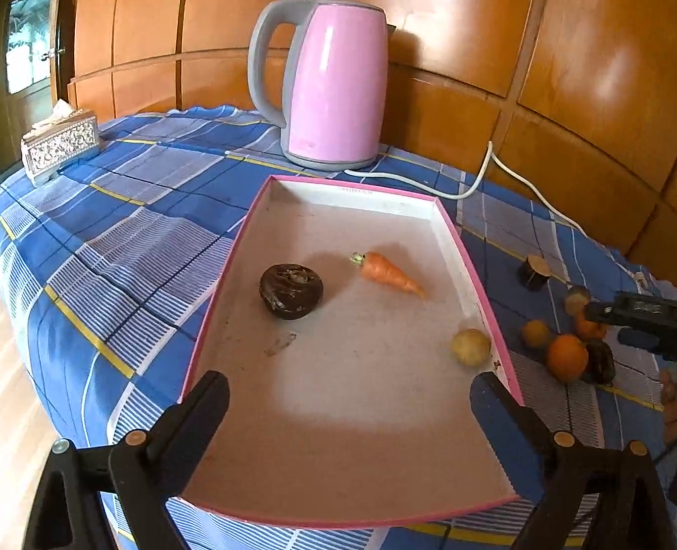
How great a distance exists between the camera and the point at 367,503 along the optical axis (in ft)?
0.41

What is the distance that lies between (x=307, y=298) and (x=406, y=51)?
0.48 metres

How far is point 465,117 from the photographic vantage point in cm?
45.0

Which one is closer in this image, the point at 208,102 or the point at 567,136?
the point at 567,136

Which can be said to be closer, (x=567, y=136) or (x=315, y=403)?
(x=315, y=403)

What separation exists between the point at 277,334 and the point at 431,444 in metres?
0.12

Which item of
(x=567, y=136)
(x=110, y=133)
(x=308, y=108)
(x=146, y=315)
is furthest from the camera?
(x=110, y=133)

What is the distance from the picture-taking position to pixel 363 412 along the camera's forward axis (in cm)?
16.4

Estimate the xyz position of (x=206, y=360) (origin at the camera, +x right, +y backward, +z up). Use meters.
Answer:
(-0.076, -0.158, -0.048)

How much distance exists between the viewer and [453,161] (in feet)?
1.66

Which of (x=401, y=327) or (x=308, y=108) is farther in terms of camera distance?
(x=308, y=108)

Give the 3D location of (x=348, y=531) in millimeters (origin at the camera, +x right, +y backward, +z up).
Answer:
(4, -116, -132)

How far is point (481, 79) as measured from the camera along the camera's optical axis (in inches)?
15.69

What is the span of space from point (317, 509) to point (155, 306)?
6.95 inches

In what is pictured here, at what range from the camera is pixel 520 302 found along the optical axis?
26.5 cm

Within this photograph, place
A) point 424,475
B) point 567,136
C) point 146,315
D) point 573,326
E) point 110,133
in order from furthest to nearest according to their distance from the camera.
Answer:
point 110,133 > point 567,136 > point 573,326 > point 146,315 > point 424,475

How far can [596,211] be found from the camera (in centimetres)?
42.5

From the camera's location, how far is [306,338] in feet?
0.65

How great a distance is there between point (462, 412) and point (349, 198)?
23.8 cm

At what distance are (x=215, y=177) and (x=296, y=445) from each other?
33.6 cm

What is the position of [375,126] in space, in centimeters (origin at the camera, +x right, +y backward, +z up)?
(5.0, -38.7, 20.8)

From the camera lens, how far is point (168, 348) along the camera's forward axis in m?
0.17

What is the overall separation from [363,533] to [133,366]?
17.1cm
